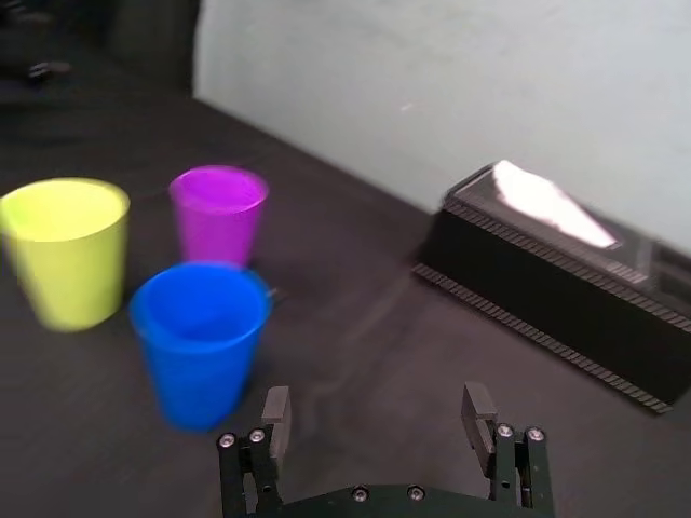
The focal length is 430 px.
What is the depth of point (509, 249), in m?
0.360
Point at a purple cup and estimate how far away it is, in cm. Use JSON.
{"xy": [217, 199], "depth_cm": 34.6}
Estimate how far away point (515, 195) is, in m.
0.389
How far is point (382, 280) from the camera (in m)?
0.411
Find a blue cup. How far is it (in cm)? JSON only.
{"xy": [200, 313], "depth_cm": 25.8}
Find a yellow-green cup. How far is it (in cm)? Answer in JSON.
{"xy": [63, 226], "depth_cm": 27.6}
